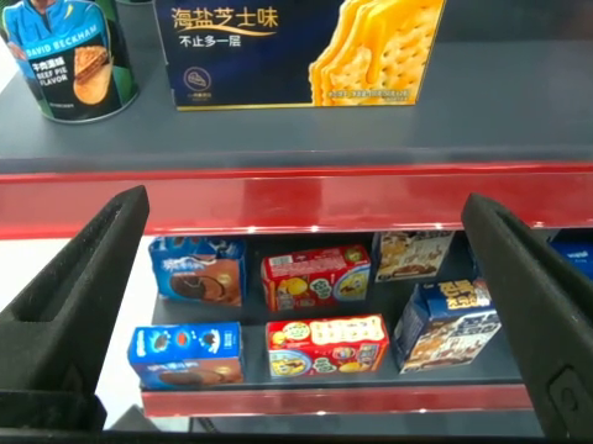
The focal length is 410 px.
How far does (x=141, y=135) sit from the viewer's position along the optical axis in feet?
0.86

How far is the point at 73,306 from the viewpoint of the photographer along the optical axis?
80 mm

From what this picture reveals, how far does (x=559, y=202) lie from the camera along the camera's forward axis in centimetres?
26.9

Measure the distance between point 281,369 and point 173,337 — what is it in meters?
0.15

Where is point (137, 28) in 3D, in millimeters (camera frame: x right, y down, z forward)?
(-142, -173, 352)

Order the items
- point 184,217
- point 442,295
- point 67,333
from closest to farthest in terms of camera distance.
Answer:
point 67,333
point 184,217
point 442,295

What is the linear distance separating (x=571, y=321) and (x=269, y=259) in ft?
1.71

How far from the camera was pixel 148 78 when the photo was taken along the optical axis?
306 mm

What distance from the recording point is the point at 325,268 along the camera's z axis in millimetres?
593

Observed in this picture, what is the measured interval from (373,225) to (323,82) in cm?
10.3

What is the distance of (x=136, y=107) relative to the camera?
0.28 meters

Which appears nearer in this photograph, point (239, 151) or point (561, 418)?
point (561, 418)

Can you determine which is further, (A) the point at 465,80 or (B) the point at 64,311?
(A) the point at 465,80

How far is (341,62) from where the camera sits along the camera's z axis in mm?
269

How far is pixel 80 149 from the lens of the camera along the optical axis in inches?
9.84

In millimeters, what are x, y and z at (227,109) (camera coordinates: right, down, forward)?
(-49, -80, 284)

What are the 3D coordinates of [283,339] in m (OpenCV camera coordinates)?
(-0.017, 0.151, 0.516)

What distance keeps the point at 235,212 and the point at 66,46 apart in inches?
5.64

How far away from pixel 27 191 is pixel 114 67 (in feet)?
0.32

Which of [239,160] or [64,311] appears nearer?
[64,311]

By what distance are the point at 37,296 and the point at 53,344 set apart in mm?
14

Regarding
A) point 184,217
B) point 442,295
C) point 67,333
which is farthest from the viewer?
point 442,295

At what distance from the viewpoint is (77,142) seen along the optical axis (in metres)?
0.26
